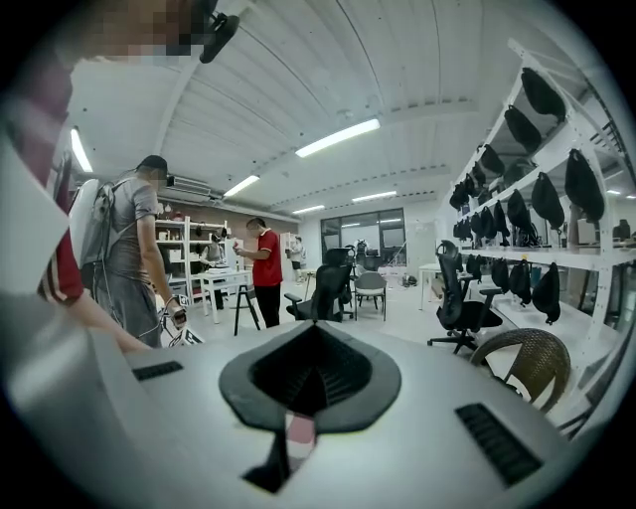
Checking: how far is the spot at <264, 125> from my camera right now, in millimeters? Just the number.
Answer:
1697
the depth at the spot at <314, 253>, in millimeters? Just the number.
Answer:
5447
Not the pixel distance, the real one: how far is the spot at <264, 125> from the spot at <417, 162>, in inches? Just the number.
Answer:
118.8
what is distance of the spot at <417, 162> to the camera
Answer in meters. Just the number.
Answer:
2.579
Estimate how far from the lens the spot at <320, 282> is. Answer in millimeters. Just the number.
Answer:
1291
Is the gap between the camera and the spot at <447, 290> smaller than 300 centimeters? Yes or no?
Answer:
Yes
